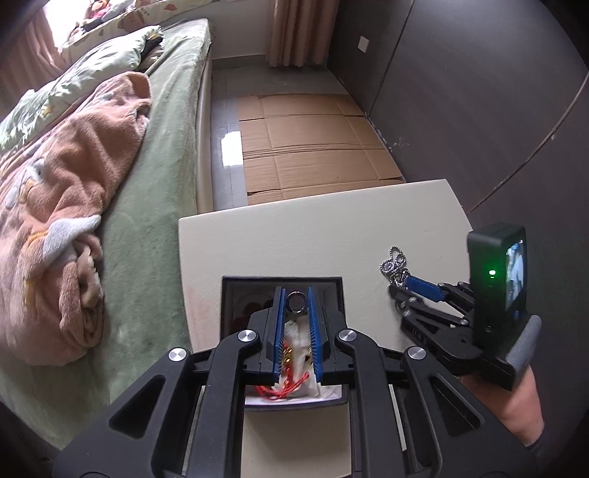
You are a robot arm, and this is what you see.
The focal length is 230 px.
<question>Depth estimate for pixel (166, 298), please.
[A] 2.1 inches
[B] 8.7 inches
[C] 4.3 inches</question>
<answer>B</answer>
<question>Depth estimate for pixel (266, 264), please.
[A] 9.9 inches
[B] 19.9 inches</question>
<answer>A</answer>
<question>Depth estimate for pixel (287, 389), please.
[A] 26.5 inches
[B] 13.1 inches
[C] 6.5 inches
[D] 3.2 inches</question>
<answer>C</answer>
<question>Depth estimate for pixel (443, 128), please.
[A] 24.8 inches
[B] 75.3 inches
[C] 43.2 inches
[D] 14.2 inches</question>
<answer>A</answer>
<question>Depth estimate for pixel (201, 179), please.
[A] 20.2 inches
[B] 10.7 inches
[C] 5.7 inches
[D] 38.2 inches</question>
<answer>A</answer>
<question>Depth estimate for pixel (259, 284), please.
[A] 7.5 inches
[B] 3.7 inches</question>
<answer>A</answer>
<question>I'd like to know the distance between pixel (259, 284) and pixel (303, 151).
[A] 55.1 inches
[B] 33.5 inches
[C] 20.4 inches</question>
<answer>B</answer>
